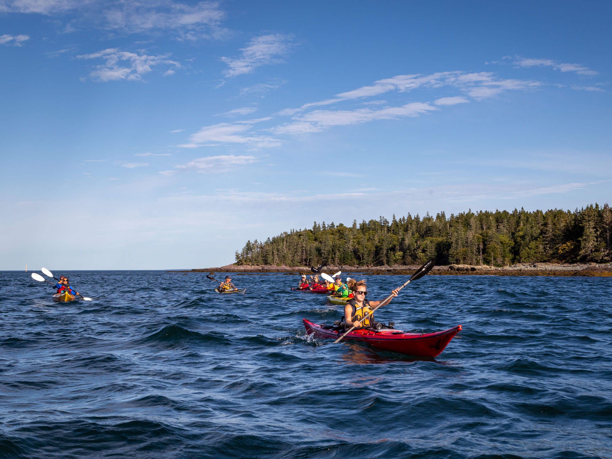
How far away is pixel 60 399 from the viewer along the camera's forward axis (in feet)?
26.3

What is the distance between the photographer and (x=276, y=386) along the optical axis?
29.0 feet

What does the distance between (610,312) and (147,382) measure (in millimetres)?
20816

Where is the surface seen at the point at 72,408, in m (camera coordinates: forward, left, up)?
(7.41, 3.91, -3.00)

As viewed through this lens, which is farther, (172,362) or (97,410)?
(172,362)

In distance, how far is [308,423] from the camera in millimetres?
6766

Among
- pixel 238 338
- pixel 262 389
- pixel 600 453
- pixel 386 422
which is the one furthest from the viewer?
pixel 238 338

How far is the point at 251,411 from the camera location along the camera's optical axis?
7316mm

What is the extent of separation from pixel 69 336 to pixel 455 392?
12981 millimetres

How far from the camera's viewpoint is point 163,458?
220 inches

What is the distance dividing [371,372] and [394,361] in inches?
47.2

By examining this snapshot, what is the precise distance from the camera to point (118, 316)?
70.7 feet

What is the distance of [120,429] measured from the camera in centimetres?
645

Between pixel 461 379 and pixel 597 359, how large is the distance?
4117 millimetres

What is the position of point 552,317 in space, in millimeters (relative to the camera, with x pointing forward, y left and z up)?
(18859, -10504, -3728)

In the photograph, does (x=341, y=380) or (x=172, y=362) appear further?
(x=172, y=362)

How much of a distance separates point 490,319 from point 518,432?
42.6 ft

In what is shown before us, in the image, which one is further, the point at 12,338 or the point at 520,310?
the point at 520,310

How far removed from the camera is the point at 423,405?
24.5 feet

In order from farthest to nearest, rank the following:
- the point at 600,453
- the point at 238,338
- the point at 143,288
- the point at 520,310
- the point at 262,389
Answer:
the point at 143,288 → the point at 520,310 → the point at 238,338 → the point at 262,389 → the point at 600,453

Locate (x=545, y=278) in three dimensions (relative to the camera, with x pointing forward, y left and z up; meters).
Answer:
(74.62, -40.31, -8.19)

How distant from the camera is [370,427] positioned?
21.6ft

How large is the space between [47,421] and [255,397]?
3.33 metres
